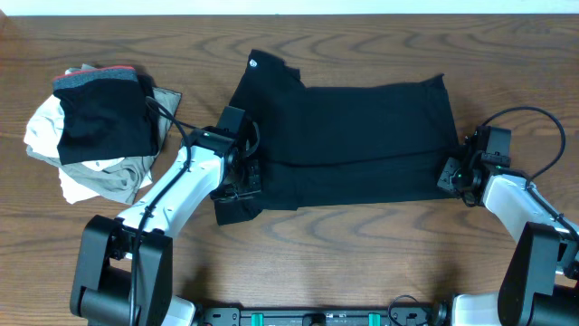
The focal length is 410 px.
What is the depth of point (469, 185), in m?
0.676
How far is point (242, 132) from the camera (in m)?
0.709
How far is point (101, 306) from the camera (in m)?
0.444
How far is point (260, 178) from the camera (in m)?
0.777
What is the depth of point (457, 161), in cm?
83.2
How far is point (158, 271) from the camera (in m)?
0.431
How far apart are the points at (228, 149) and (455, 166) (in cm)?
48.0
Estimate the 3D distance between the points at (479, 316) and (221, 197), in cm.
47.0
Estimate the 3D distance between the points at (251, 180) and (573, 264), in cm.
50.7
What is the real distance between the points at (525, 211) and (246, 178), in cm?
44.8
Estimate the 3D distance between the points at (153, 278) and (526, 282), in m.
0.397
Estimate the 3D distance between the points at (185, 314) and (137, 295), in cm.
24.1
